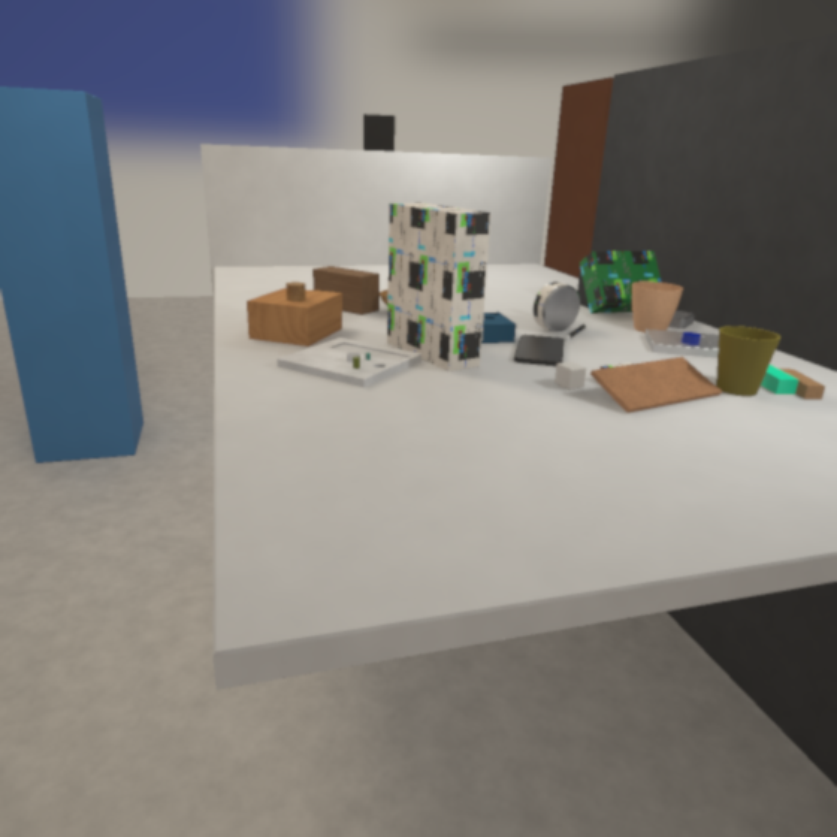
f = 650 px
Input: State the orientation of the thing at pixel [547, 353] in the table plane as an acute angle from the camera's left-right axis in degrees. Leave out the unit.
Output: 77
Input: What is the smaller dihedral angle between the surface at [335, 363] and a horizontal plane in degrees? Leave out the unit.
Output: 1
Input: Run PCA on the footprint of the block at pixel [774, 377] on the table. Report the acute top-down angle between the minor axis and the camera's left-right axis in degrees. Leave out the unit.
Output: 4
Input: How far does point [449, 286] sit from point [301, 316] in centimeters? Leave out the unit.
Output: 25.4
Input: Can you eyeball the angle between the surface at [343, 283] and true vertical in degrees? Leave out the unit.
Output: 1
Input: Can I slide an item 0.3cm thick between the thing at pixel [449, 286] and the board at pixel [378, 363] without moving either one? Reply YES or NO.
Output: YES.
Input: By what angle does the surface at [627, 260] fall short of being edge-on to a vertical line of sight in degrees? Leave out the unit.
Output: 35
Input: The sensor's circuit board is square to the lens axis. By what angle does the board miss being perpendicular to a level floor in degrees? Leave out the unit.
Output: 22
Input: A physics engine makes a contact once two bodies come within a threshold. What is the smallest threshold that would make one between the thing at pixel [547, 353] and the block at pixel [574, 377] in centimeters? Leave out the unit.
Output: 6.5
